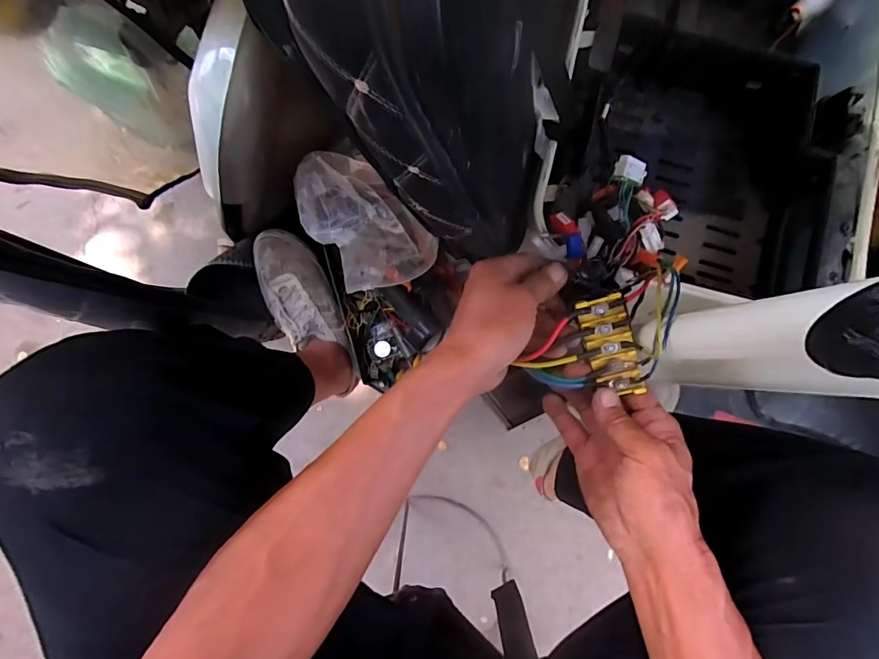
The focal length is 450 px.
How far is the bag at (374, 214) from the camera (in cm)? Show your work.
Edges: (304, 157), (413, 279)
True size ≈ 20.8 cm
Size in pixels = √((413 − 304)² + (279 − 157)²) = 164 px
Distance from the camera = focal length × true size ÷ size in pixels = 450 × 20.8 ÷ 164 = 57.1 cm
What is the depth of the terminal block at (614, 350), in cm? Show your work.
Edges: (602, 297), (621, 395)
True size ≈ 8.2 cm
Size in pixels = √((621 − 602)² + (395 − 297)²) = 100 px
Distance from the camera = focal length × true size ÷ size in pixels = 450 × 8.2 ÷ 100 = 36.9 cm
